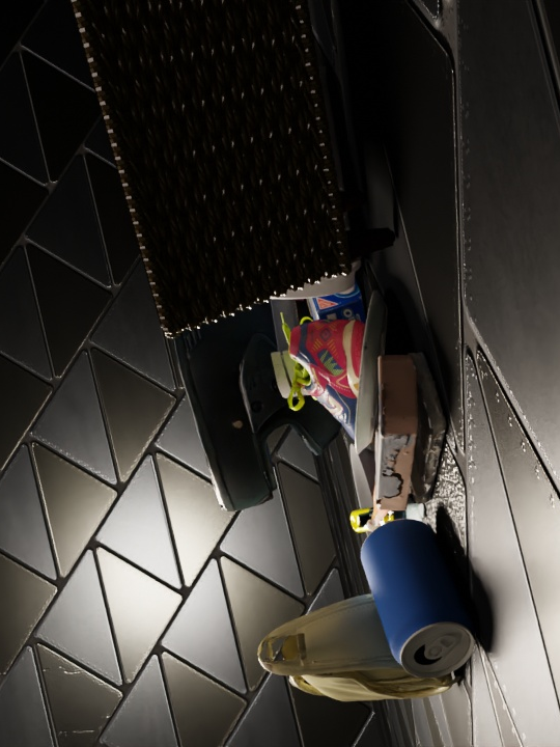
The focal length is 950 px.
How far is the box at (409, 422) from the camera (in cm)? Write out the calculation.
Opposite edges: (410, 354), (404, 510)
Real size parallel to the image plane ≈ 14.2 cm
Size in pixels = √((410 − 404)² + (510 − 354)²) = 156 px
Depth = focal length × real size ÷ size in pixels = 950 × 14.2 ÷ 156 = 86.5 cm
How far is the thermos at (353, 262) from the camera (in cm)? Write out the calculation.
Opposite edges: (340, 164), (275, 299)
Real size parallel to the image plane ≈ 15.4 cm
Size in pixels = √((340 − 275)² + (299 − 164)²) = 150 px
Depth = focal length × real size ÷ size in pixels = 950 × 15.4 ÷ 150 = 97.5 cm
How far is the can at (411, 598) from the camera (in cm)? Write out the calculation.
Opposite edges: (390, 521), (444, 676)
Real size parallel to the image plane ≈ 15.6 cm
Size in pixels = √((444 − 390)² + (676 − 521)²) = 164 px
Depth = focal length × real size ÷ size in pixels = 950 × 15.6 ÷ 164 = 90.4 cm
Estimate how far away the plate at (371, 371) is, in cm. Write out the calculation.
Opposite edges: (377, 290), (362, 452)
Real size parallel to the image plane ≈ 15.5 cm
Size in pixels = √((377 − 362)² + (452 − 290)²) = 163 px
Depth = focal length × real size ÷ size in pixels = 950 × 15.5 ÷ 163 = 90.3 cm
